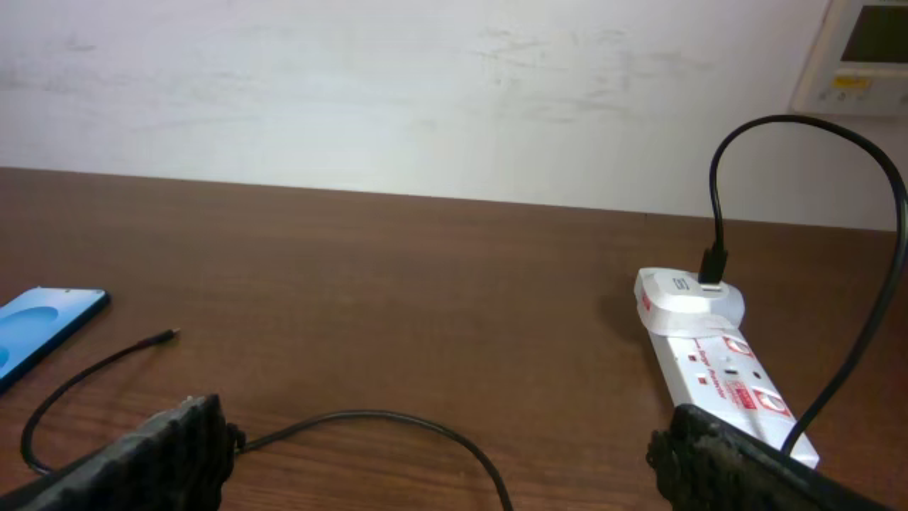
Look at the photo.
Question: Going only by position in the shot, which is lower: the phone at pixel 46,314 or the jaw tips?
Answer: the jaw tips

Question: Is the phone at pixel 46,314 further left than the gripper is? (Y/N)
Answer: Y

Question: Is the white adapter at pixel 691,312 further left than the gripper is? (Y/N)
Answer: N

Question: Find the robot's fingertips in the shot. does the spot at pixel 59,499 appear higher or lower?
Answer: lower

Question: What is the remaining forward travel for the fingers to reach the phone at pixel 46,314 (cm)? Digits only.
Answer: 24.8

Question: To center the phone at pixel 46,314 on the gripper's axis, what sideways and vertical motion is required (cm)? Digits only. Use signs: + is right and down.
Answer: (-33.6, 13.1)

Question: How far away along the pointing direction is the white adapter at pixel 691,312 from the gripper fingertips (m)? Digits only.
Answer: 0.218

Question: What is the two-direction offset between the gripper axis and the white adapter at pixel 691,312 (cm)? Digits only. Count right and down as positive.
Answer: (17.6, 10.8)

